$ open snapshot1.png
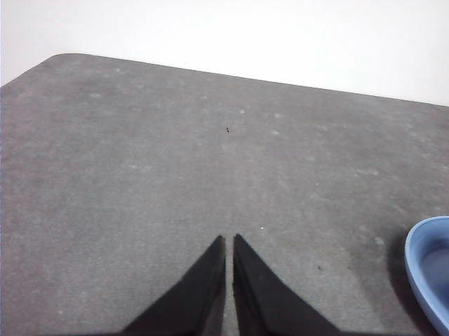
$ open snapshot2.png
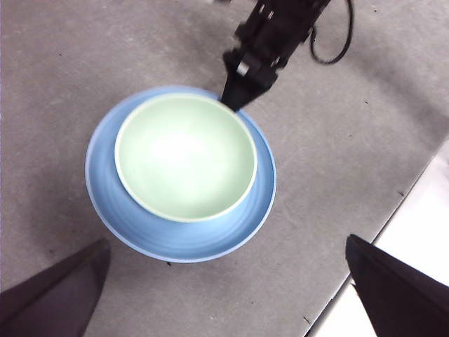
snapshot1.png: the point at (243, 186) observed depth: 14.3 inches
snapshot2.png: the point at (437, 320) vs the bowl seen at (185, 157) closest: the point at (437, 320)
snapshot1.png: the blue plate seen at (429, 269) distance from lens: 11.7 inches
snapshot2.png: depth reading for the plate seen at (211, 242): 12.6 inches
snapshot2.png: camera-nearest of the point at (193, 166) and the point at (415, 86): the point at (193, 166)
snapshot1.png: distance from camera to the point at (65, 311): 8.3 inches
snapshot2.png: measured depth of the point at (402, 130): 19.5 inches
